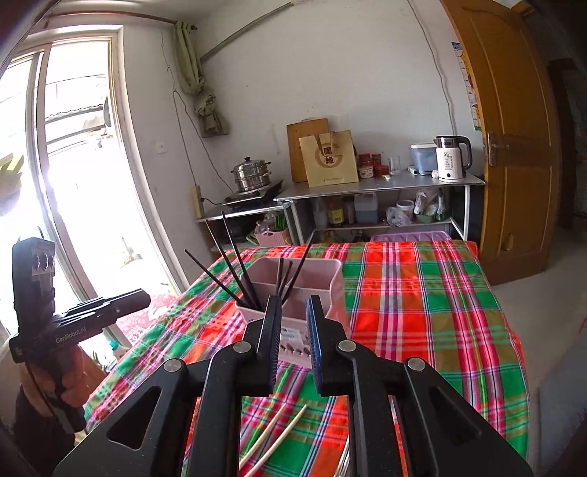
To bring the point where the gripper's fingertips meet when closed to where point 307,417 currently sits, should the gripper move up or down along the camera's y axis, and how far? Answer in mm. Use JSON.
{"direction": "down", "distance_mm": 190}

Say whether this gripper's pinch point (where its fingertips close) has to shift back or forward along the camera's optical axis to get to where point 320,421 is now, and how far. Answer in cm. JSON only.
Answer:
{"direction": "forward", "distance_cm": 9.7}

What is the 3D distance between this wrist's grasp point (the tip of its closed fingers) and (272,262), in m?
0.249

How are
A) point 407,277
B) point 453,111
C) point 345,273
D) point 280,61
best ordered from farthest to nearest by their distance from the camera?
point 280,61 > point 453,111 > point 345,273 > point 407,277

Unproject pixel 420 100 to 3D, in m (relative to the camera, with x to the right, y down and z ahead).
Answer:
(0.856, -0.973, 1.089)

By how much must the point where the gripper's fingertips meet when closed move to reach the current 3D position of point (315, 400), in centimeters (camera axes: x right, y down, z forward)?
(3.2, 17.7, 13.0)

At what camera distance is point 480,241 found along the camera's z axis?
100.2 centimetres

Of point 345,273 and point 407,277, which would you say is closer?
point 407,277

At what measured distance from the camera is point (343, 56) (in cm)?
111.4

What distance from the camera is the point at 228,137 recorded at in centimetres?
166.4

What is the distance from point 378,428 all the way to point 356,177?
4.470ft

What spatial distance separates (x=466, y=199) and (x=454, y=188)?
34.6 cm

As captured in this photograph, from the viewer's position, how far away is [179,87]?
48.67 inches

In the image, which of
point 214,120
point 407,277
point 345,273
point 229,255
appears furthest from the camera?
point 214,120

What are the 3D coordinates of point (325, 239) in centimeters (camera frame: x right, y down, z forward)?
(24.7, -4.9, 166.0)

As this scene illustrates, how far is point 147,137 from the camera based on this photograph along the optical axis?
43.83 inches

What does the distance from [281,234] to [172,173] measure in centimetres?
86.2

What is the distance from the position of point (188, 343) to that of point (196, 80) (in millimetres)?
1752

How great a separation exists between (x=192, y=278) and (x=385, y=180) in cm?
144.9

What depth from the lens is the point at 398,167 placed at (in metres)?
1.294

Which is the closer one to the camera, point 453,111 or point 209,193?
point 453,111

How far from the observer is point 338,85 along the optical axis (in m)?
1.242

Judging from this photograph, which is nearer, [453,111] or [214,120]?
[453,111]

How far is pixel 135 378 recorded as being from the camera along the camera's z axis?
1.061 ft

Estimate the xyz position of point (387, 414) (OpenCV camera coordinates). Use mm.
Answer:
(27, 47, 45)

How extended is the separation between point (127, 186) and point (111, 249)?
8.184ft

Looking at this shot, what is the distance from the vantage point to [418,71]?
0.983m
